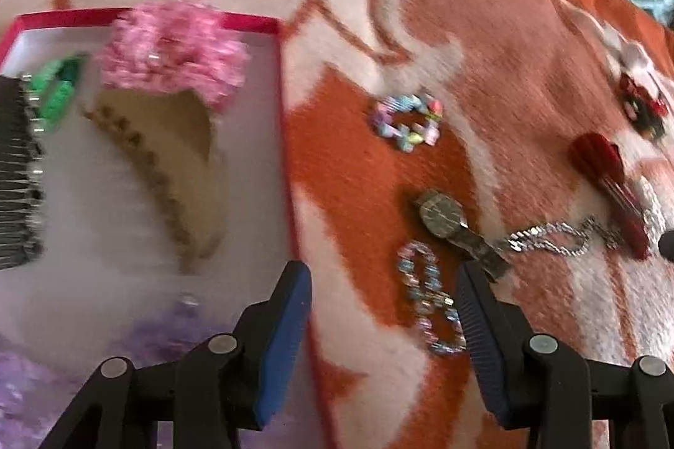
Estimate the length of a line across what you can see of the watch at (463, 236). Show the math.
Actual size ≈ 7.8 cm
Opposite edges: (422, 195), (502, 275)
Size in pixels = √((502 - 422)² + (275 - 195)²) = 113 px
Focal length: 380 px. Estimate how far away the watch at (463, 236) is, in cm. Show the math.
Distance from the camera = focal length × actual size / size in pixels = 380 × 7.8 / 113 = 26.2 cm
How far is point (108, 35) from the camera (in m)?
0.206
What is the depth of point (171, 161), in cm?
16.9
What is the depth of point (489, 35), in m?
0.384
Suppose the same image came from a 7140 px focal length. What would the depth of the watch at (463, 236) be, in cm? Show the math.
Distance from the camera = focal length × actual size / size in pixels = 7140 × 7.8 / 113 = 492.8 cm
